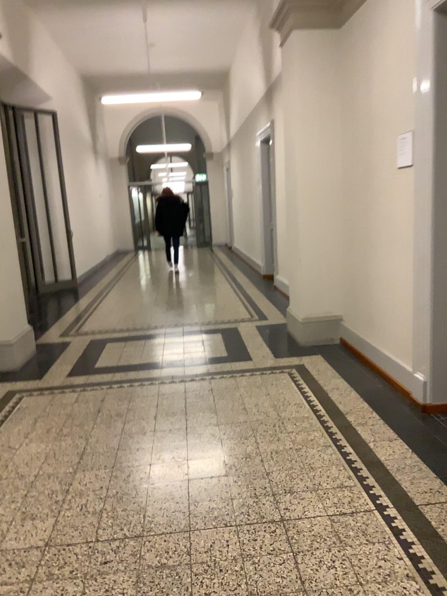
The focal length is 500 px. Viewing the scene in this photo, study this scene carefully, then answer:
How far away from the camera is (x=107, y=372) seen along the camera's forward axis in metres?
4.18

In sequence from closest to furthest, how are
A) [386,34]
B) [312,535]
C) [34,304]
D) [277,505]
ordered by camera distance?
[312,535]
[277,505]
[386,34]
[34,304]

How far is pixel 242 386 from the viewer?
3.79 m

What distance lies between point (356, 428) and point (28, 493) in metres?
1.83

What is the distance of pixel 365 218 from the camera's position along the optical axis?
3.97 m

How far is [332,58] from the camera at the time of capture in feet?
13.7

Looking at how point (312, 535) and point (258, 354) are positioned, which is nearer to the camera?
point (312, 535)

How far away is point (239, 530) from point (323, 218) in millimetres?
3014

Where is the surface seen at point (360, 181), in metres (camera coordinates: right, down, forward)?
(1.13, -0.90, 4.05)

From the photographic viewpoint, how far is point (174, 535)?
2092 millimetres

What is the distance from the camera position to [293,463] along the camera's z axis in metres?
2.61

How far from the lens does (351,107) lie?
4113 mm

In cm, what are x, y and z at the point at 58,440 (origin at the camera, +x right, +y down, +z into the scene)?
(-101, 91, 305)

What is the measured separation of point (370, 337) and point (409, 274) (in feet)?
3.31

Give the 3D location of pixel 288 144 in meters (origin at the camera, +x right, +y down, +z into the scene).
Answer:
(0.63, -1.40, 4.72)

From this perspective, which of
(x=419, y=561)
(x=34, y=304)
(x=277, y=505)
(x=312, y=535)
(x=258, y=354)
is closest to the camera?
(x=419, y=561)

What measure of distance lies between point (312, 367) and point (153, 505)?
2.08 meters

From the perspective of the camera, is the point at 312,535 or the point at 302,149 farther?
the point at 302,149

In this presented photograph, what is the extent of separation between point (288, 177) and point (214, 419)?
2.54 meters

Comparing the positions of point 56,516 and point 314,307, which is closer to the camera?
point 56,516

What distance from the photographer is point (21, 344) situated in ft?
15.4

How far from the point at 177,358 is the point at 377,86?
2.68m

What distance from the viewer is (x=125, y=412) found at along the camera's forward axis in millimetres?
3418
